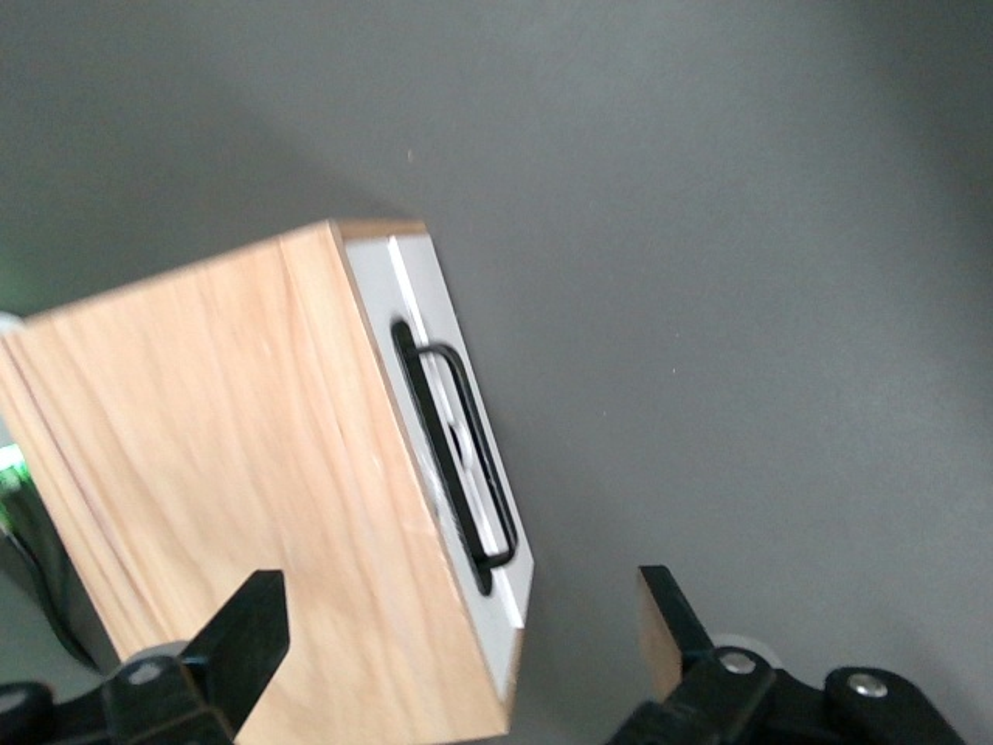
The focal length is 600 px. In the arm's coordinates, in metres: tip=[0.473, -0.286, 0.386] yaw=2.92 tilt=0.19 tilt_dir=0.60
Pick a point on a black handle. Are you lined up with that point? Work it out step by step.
Black handle: at (484, 562)
Spot straight below the gripper: (545, 350)
Gap right in the picture ≈ -0.034 m
Gap up in the picture ≈ -0.125 m
Picture right, in the arm's axes = (cos(yaw), sin(yaw)) = (cos(2.92), sin(2.92)) = (-0.976, 0.220)
Picture up, in the arm's axes = (-sin(yaw), cos(yaw)) = (-0.220, -0.976)
Move = gap right × picture right + gap up × picture up = -0.034 × (-0.976, 0.220) + (-0.125) × (-0.220, -0.976) = (0.061, 0.115) m
New position = tip + move = (0.473, -0.286) + (0.061, 0.115) = (0.534, -0.171) m
Length of the move = √(0.061² + 0.115²) = 0.130 m
Lined up (within 0.02 m)? 0.130 ≥ 0.02, so no
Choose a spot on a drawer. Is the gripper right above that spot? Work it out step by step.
Drawer: at (214, 418)
Spot straight below the gripper: (545, 350)
Gap right in the picture ≈ -0.189 m
Gap up in the picture ≈ -0.005 m
Picture right, in the arm's axes = (cos(yaw), sin(yaw)) = (cos(2.92), sin(2.92)) = (-0.976, 0.220)
Picture up, in the arm's axes = (-sin(yaw), cos(yaw)) = (-0.220, -0.976)
Move = gap right × picture right + gap up × picture up = -0.189 × (-0.976, 0.220) + (-0.005) × (-0.220, -0.976) = (0.186, -0.037) m
New position = tip + move = (0.473, -0.286) + (0.186, -0.037) = (0.659, -0.323) m
Length of the move = √(0.186² + (-0.037)²) = 0.190 m
Lined up (within 0.02 m)? 0.190 ≥ 0.02, so no
